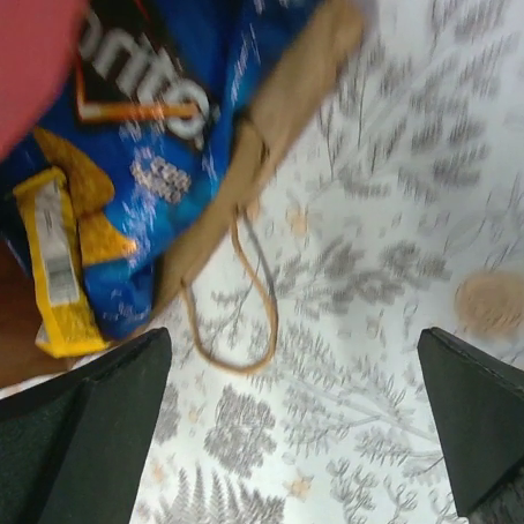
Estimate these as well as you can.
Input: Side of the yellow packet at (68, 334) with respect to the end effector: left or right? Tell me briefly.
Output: Should be left.
